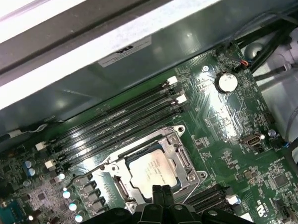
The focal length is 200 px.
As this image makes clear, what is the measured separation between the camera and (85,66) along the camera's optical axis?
6.4 centimetres

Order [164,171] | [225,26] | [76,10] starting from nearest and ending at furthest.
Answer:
[76,10]
[225,26]
[164,171]

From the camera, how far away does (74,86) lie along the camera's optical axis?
0.405 feet

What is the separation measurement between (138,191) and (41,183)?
0.107m

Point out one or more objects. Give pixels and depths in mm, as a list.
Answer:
- silvery cpu cover (184, 158): 206 mm

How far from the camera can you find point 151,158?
0.204 m

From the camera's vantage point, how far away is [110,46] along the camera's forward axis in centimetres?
6.3

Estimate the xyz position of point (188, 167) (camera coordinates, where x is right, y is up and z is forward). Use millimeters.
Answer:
(41, -59, 207)

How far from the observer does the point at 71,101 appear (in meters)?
0.163

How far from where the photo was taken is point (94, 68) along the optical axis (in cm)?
10.6

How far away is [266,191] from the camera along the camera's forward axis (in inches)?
8.35

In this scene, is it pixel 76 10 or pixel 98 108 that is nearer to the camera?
pixel 76 10

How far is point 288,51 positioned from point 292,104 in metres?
0.062

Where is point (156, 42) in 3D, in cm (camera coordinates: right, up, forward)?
(0.4, 3.9, 11.1)

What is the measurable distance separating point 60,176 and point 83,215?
50mm

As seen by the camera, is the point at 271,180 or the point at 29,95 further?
the point at 271,180

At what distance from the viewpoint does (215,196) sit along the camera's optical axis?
8.17 inches

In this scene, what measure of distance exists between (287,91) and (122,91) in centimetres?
19.0
